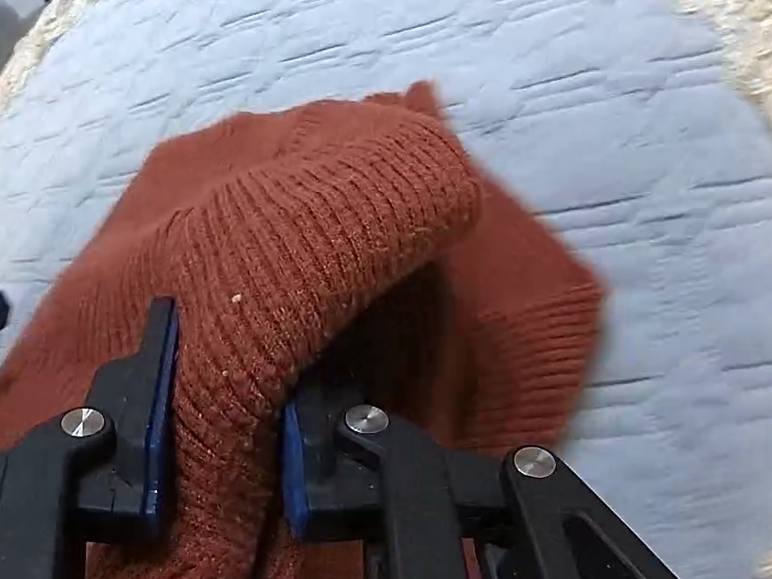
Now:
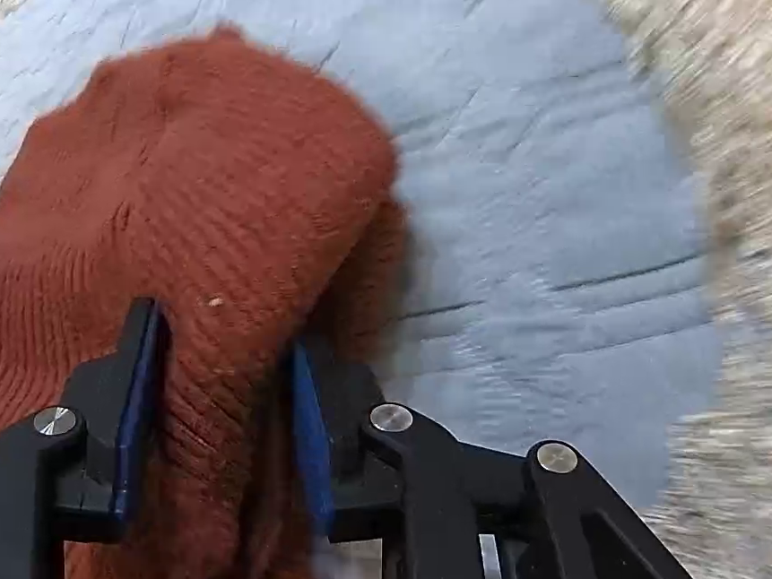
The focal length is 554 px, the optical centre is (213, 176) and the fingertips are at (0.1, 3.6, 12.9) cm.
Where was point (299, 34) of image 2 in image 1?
[471, 87]
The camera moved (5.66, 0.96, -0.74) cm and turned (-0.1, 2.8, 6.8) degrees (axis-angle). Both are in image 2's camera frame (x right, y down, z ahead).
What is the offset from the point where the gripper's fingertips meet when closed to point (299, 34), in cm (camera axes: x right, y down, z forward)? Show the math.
In image 1: (471, 87)
Lens distortion: too large to triangulate
Depth ~ 22.1 cm
Right of the camera ~ 3.5 cm
Down from the camera ~ -5.9 cm
From the fingertips = (right, down, depth) - fingertips = (3.5, -5.9, 22.1) - (0.1, 3.6, 12.9) = (3.4, -9.5, 9.2) cm
Between the fingers? no
